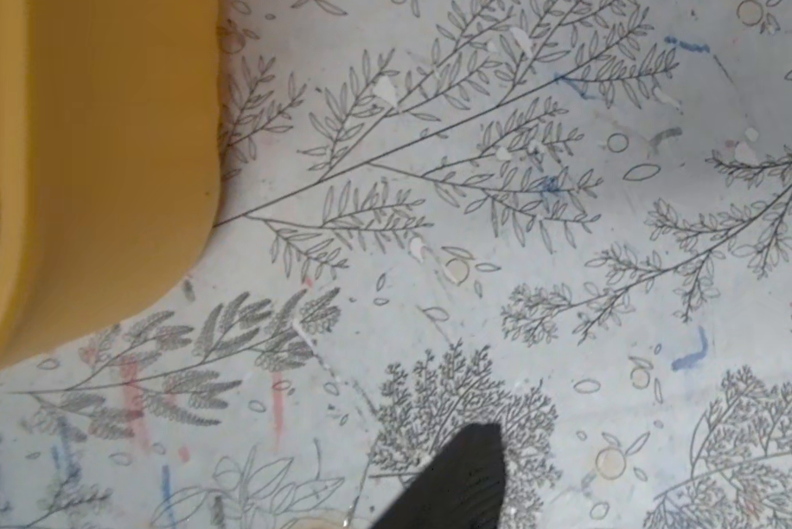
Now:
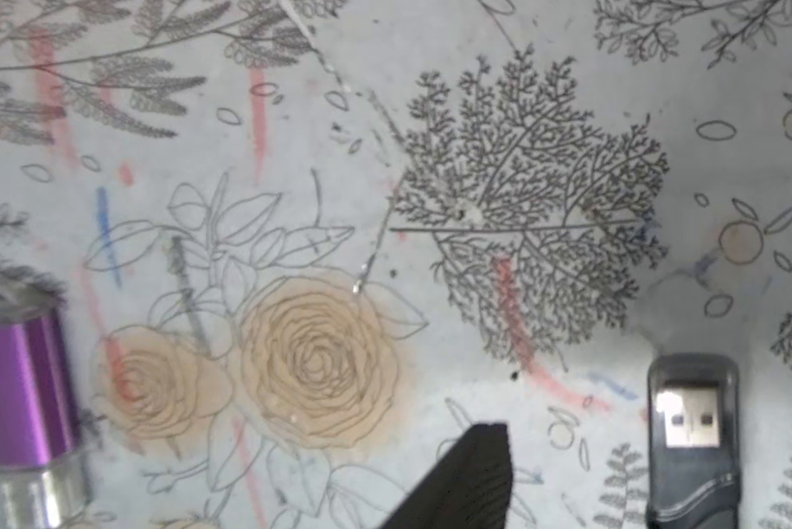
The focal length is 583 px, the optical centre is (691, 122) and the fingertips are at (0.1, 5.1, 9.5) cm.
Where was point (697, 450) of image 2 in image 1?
out of view
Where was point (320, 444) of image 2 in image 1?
out of view
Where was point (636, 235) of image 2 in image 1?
[539, 464]
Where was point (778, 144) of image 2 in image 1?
[629, 391]
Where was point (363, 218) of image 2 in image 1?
[350, 470]
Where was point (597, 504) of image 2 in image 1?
out of view
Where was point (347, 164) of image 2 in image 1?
[338, 433]
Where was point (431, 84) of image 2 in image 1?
[394, 372]
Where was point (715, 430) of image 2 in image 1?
out of view
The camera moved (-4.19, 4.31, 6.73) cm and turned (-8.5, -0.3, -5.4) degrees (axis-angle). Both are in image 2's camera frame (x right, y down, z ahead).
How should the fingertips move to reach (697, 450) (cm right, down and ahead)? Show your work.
In image 1: out of view, so can't triangulate
Depth ≈ 12.0 cm
Right of the camera ≈ 0.1 cm
Down from the camera ≈ 6.3 cm
Offset = (right, down, depth) − fingertips = (0.1, 6.3, 12.0) − (0.1, 5.1, 9.5) = (0.0, 1.2, 2.5) cm
Between the fingers? no
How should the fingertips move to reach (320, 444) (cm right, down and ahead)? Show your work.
In image 1: out of view, so can't triangulate
Depth ≈ 13.3 cm
Right of the camera ≈ -8.5 cm
Down from the camera ≈ 6.9 cm
Offset = (right, down, depth) − fingertips = (-8.5, 6.9, 13.3) − (0.1, 5.1, 9.5) = (-8.6, 1.8, 3.8) cm
Between the fingers? no
